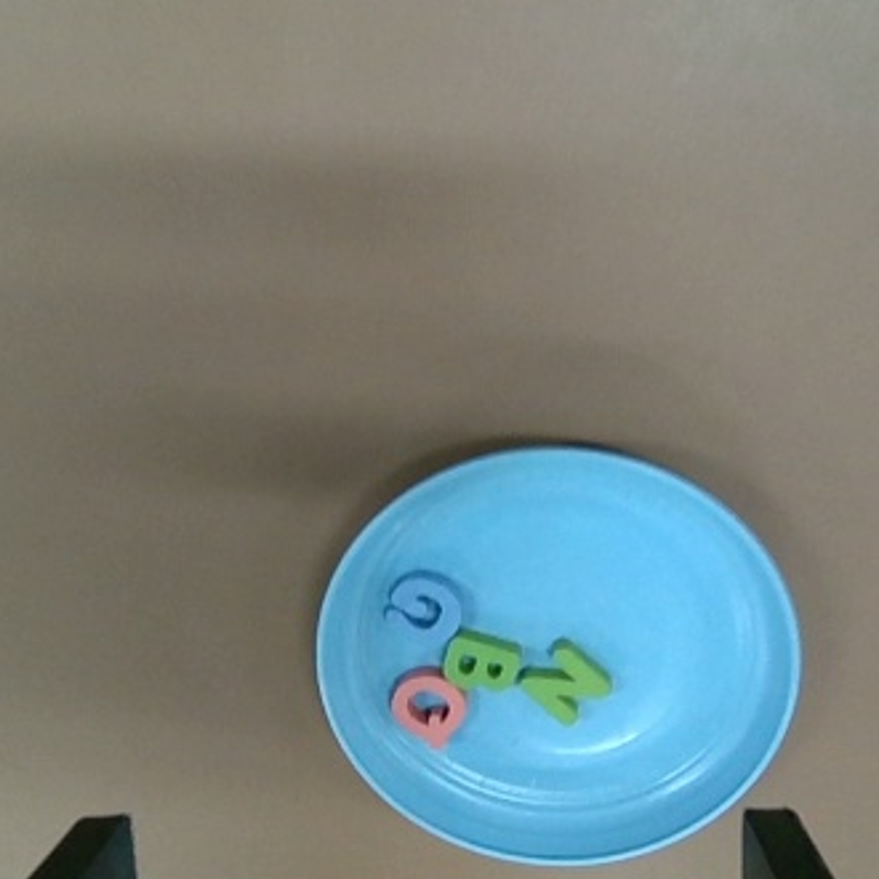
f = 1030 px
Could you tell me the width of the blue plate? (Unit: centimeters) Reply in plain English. The blue plate is approximately 19.5 cm in width.
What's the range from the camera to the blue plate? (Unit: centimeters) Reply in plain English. The range from the camera to the blue plate is 42.7 cm.
